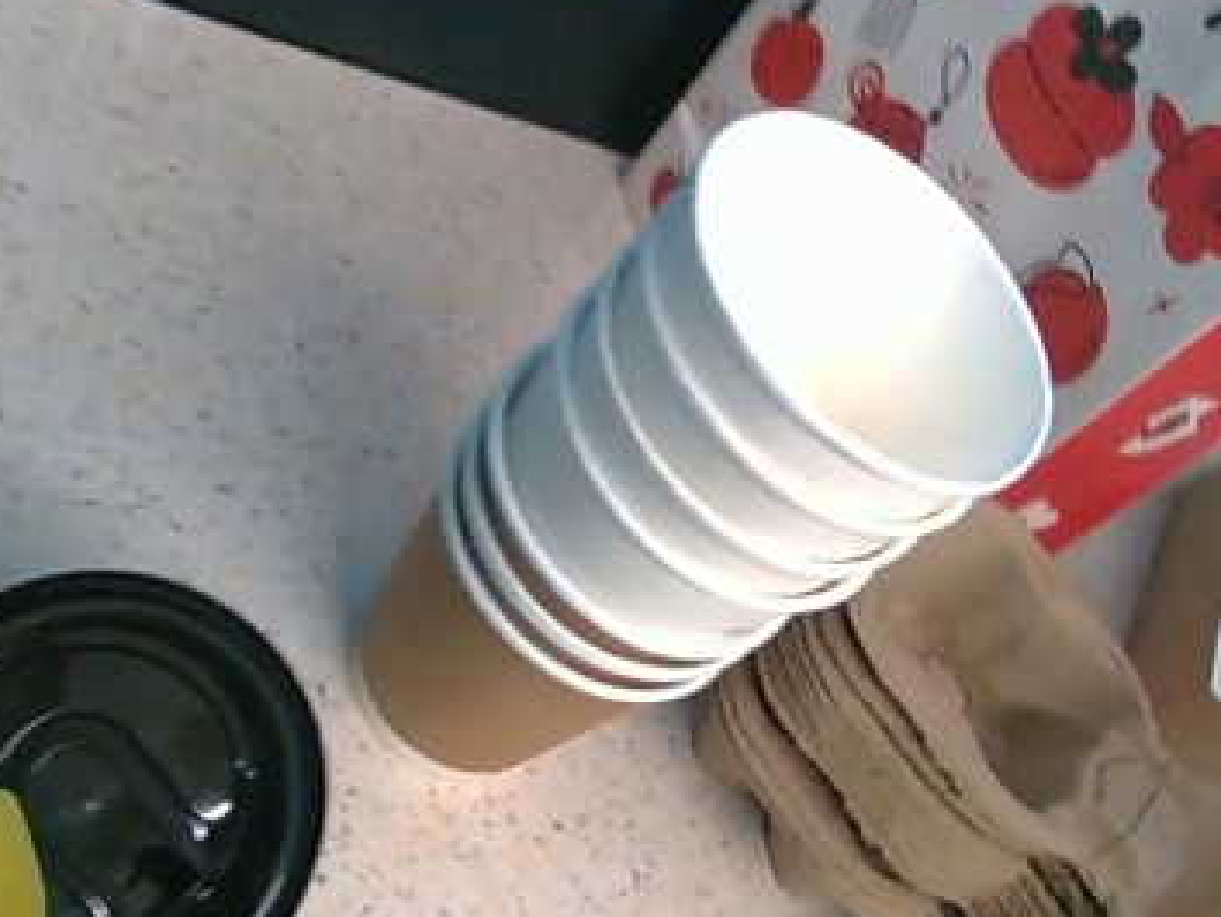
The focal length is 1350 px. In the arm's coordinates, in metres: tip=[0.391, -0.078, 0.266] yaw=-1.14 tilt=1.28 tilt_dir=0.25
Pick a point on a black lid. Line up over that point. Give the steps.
Black lid: at (147, 731)
Going straight down, the gripper lands: below the picture
Error right in the picture ≈ -0.001 m
Error up in the picture ≈ 0.096 m
Picture right, in the arm's axes = (cos(yaw), sin(yaw)) = (cos(-1.14), sin(-1.14)) = (0.418, -0.909)
Picture up, in the arm's axes = (-sin(yaw), cos(yaw)) = (0.909, 0.418)
Move = error right × picture right + error up × picture up = -0.001 × (0.418, -0.909) + 0.096 × (0.909, 0.418) = (0.087, 0.041) m
Target = tip + move = (0.391, -0.078) + (0.087, 0.041) = (0.478, -0.037) m
Distance to move = √(0.087² + 0.041²) = 0.096 m
Lined up before moving (within 0.02 m)? 0.096 ≥ 0.02, so no
